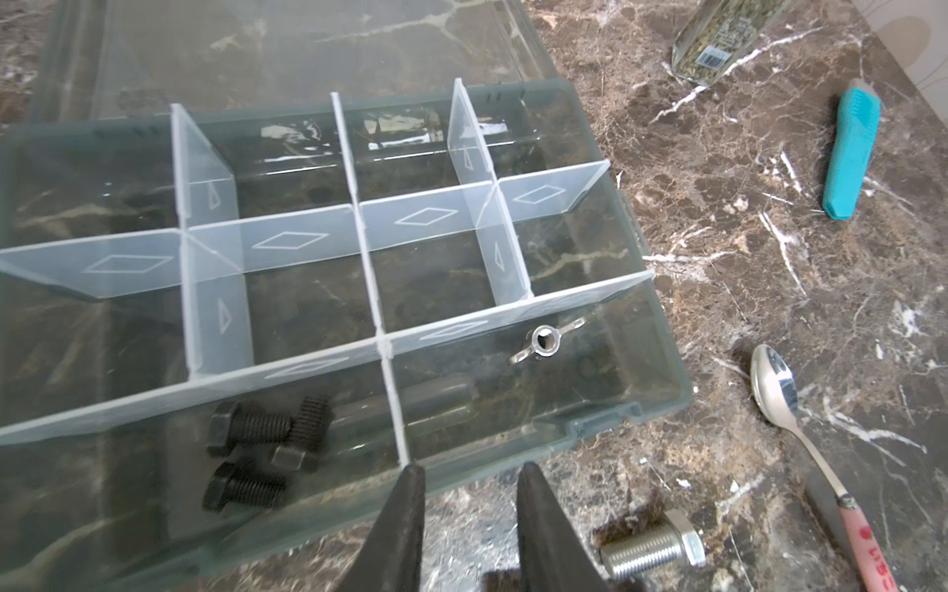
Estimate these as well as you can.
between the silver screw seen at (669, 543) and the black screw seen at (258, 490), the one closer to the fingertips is the black screw.
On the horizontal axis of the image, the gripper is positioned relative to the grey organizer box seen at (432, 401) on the right.
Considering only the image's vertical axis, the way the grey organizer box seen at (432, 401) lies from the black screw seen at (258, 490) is up.
